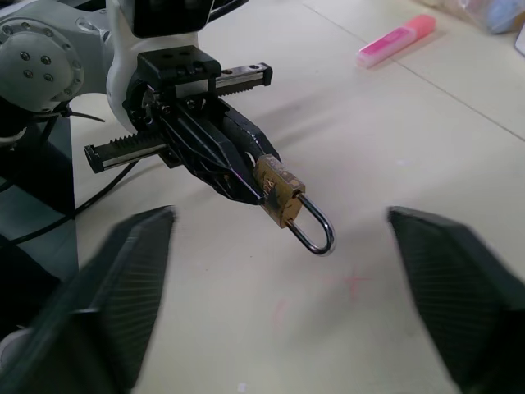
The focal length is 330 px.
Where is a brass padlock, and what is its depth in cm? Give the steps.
Location: (285, 197)
Edges: (276, 222), (305, 195)
Size in the image = √((305 − 276)² + (222 − 195)²) = 40 px
Real size ≈ 1.5 cm
Depth = focal length × real size / size in the image = 330 × 1.5 / 40 = 12.4 cm
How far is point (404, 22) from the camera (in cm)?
41.0
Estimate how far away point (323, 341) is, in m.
0.198
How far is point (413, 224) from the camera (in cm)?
8.7
